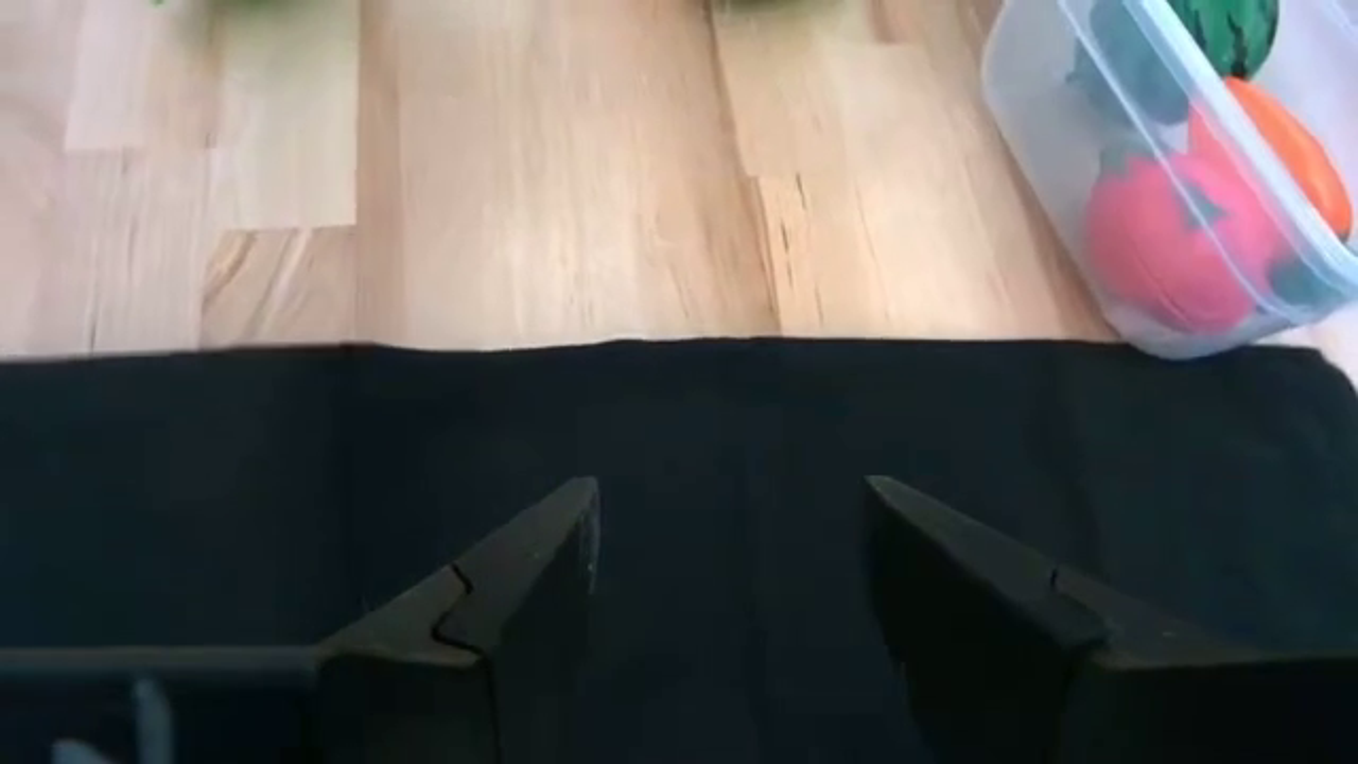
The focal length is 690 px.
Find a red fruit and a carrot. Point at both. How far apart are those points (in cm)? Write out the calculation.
Red fruit: pixel (1157, 262), depth ≈ 22.9 cm
Carrot: pixel (1299, 149), depth ≈ 22.3 cm
Difference across the image ≈ 5.5 cm
Depth difference = 22.9 - 22.3 = 0.6 cm
Distance = √(difference across the image² + depth difference²) = √(5.5² + 0.6²) = 5.5 cm
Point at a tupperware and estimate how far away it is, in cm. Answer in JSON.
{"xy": [1091, 109], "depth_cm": 23.5}
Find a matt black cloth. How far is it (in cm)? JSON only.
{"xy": [242, 489], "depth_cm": 17.5}
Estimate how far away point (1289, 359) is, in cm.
25.7
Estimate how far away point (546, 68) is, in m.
0.264
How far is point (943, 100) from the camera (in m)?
0.286
